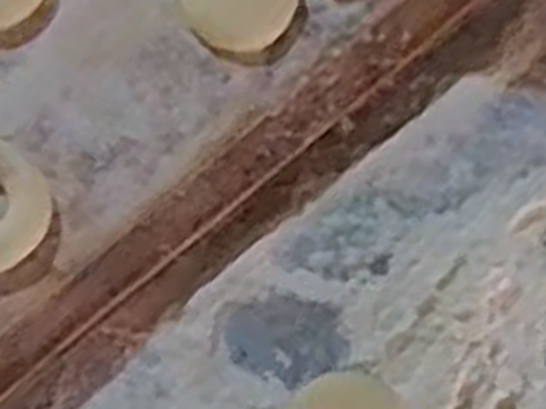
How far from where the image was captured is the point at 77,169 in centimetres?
57.5

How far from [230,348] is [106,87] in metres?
0.145

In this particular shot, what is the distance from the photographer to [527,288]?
1.979 feet

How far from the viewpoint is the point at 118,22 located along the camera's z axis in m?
0.608

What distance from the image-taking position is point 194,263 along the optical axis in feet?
1.989

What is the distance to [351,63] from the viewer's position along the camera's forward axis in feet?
2.049

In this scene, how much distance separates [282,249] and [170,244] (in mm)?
61

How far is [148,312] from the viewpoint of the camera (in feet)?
1.948

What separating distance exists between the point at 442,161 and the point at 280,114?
0.093 meters

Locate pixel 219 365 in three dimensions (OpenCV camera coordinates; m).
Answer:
(-0.027, 0.081, 0.589)

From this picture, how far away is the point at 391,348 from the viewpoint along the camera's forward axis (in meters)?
0.594

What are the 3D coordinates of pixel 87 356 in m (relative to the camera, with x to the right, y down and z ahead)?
(-0.092, 0.075, 0.578)

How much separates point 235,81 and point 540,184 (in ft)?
0.552

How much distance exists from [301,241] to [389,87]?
0.328 feet

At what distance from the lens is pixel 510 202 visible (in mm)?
628

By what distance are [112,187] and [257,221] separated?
83 mm

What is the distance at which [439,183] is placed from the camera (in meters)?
0.633

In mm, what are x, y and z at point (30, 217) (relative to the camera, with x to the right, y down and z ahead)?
(-116, 6, 562)
